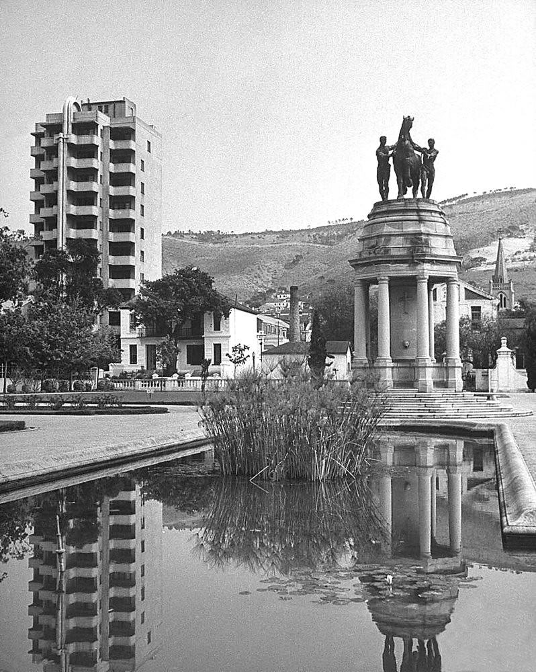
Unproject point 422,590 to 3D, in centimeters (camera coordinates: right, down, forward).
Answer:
(137, 225, 768)

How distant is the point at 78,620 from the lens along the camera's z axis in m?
6.93

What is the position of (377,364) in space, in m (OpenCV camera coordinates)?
(4.59, 1.19, 36.25)

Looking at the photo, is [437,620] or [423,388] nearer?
[437,620]

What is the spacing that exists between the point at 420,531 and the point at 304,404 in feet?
14.4

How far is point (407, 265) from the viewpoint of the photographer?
118 ft

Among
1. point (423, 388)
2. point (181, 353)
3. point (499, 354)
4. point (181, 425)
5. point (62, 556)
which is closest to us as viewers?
point (62, 556)

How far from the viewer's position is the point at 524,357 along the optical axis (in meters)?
63.2

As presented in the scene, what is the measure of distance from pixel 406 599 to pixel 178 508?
555 cm

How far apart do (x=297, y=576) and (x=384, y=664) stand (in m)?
2.53

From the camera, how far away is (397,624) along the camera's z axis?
671 centimetres

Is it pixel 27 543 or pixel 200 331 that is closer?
pixel 27 543

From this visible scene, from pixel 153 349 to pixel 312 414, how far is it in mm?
61966

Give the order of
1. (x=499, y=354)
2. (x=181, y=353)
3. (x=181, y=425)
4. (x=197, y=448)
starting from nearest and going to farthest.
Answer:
1. (x=197, y=448)
2. (x=181, y=425)
3. (x=499, y=354)
4. (x=181, y=353)

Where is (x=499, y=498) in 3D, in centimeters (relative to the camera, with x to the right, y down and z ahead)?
(343, 241, 1286)

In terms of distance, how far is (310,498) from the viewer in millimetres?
13008

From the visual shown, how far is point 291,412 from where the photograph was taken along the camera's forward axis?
14.6 meters

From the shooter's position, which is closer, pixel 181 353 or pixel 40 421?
pixel 40 421

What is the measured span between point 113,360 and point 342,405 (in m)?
52.9

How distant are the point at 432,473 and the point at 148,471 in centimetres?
527

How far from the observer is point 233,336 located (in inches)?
2936

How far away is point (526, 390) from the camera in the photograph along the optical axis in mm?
64062

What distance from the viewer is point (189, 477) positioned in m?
15.4
